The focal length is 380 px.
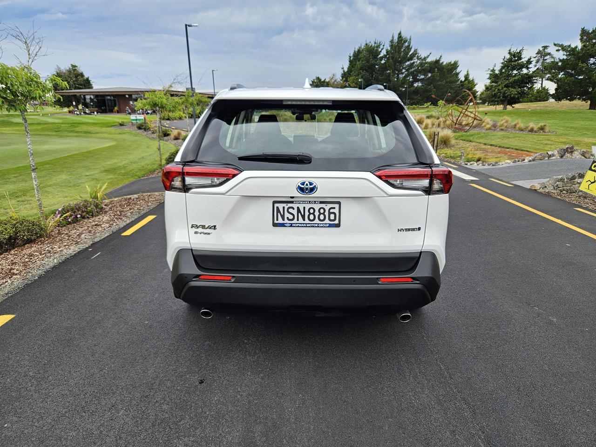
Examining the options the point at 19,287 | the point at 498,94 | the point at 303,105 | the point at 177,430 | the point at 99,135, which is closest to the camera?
the point at 177,430

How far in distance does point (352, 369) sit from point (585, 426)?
1355 mm

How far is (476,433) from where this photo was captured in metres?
2.13

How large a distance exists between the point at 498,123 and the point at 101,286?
31219 millimetres

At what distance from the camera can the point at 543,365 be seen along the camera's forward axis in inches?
108

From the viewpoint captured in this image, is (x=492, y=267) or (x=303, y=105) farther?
(x=492, y=267)

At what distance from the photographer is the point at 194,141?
2.46 m

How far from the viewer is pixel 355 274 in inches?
94.1

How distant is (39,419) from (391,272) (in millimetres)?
2254

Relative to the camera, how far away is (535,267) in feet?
15.0

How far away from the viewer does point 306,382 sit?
256 centimetres

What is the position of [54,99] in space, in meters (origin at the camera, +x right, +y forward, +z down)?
(-4.14, 6.53, -2.11)

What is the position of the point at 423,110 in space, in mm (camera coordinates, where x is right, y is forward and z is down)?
(20589, 62688, -18534)

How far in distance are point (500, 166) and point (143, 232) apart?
40.2ft

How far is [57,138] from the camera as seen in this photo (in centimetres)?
2803

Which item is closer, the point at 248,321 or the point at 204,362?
the point at 204,362

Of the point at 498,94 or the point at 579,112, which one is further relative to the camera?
the point at 498,94

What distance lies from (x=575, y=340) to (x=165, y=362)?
10.4 ft

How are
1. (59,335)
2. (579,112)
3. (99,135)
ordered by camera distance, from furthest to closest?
(579,112) > (99,135) > (59,335)

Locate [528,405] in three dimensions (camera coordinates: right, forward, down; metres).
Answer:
(1.41, 2.34, 1.11)

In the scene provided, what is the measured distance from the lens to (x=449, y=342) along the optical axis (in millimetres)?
3047

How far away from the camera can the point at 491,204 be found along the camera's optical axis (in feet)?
26.1

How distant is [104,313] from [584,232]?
22.0 ft
